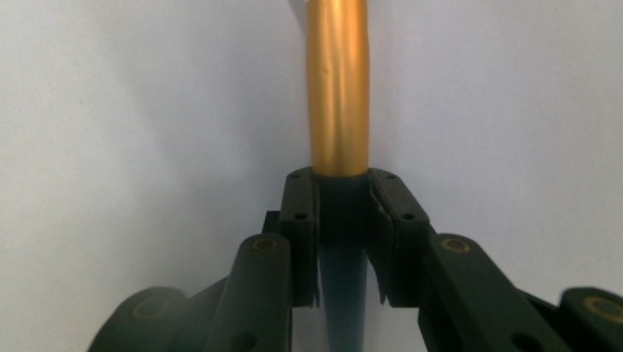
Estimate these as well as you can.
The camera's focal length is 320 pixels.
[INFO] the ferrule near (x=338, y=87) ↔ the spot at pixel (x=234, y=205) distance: 6 centimetres
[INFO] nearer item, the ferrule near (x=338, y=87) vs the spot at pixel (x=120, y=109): The ferrule near (x=338, y=87)
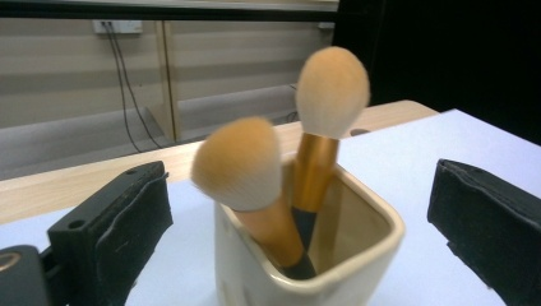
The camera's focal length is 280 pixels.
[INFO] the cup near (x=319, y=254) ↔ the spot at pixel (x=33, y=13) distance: 88 centimetres
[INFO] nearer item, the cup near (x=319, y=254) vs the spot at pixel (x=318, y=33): The cup near (x=319, y=254)
